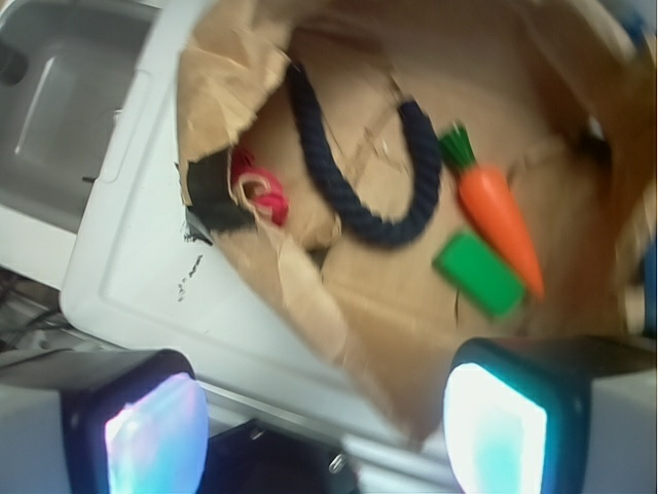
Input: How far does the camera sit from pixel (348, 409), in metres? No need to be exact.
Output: ~0.24 m
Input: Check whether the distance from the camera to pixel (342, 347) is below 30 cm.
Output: yes
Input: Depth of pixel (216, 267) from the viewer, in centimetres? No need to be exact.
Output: ~24 cm
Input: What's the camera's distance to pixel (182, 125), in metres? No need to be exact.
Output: ~0.13 m
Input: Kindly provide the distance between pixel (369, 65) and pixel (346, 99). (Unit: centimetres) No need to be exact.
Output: ~3 cm
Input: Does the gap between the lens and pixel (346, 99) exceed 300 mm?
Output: no
